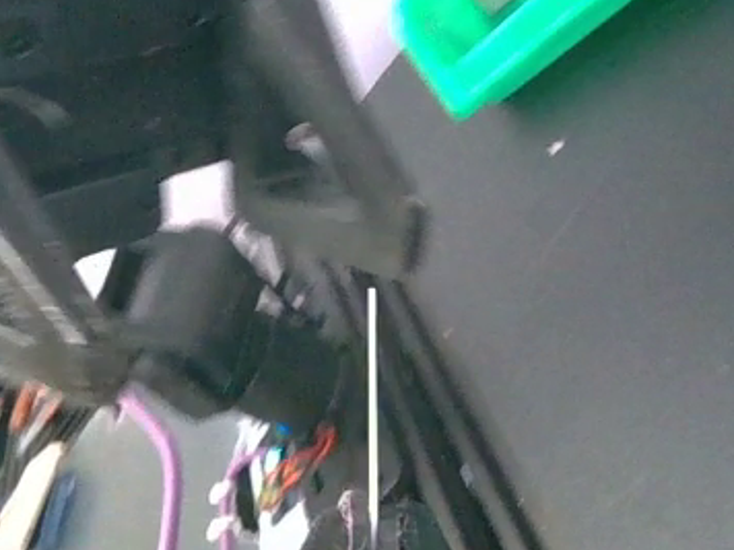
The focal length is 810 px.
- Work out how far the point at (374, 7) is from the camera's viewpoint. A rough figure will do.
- about 68 cm
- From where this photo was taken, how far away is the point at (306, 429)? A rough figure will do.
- about 45 cm
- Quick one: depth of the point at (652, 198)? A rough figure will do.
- about 36 cm
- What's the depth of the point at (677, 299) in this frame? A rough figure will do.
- about 33 cm
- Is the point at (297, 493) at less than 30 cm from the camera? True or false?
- false
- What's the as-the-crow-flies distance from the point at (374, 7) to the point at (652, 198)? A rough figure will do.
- about 39 cm
